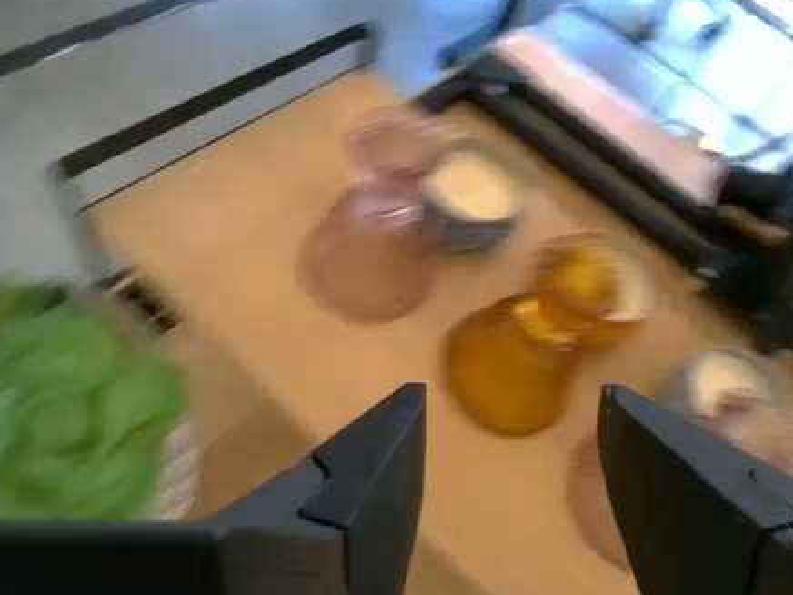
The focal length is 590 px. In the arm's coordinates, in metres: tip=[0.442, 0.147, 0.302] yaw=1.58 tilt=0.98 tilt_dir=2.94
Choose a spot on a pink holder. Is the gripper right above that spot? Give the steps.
Pink holder: at (370, 246)
Going straight down, the gripper lands at: (365, 570)
Error right in the picture ≈ -0.016 m
Error up in the picture ≈ 0.134 m
Picture right, in the arm's axes = (cos(yaw), sin(yaw)) = (cos(1.58), sin(1.58)) = (-0.009, 1.000)
Picture up, in the arm's axes = (-sin(yaw), cos(yaw)) = (-1.000, -0.009)
Move = error right · picture right + error up · picture up = -0.016 · (-0.009, 1.000) + 0.134 · (-1.000, -0.009) = (-0.134, -0.017) m
New position = tip + move = (0.442, 0.147) + (-0.134, -0.017) = (0.308, 0.130) m
Length of the move = √((-0.134)² + (-0.017)²) = 0.135 m
Lined up (within 0.02 m)? 0.135 ≥ 0.02, so no
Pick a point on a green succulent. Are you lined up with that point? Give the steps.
Green succulent: at (24, 401)
Going straight down, the gripper lands at: (365, 570)
Error right in the picture ≈ -0.139 m
Error up in the picture ≈ 0.051 m
Picture right, in the arm's axes = (cos(yaw), sin(yaw)) = (cos(1.58), sin(1.58)) = (-0.009, 1.000)
Picture up, in the arm's axes = (-sin(yaw), cos(yaw)) = (-1.000, -0.009)
Move = error right · picture right + error up · picture up = -0.139 · (-0.009, 1.000) + 0.051 · (-1.000, -0.009) = (-0.050, -0.139) m
New position = tip + move = (0.442, 0.147) + (-0.050, -0.139) = (0.392, 0.008) m
Length of the move = √((-0.050)² + (-0.139)²) = 0.148 m
Lined up (within 0.02 m)? 0.148 ≥ 0.02, so no
